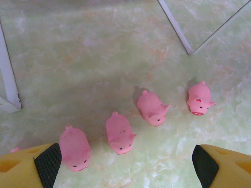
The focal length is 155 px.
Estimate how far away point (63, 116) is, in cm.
19.3
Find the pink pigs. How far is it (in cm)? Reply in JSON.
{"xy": [119, 135], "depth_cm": 17.6}
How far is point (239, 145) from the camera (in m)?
0.237
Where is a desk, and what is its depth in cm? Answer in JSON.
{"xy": [79, 59], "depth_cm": 22.4}
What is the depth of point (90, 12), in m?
0.257
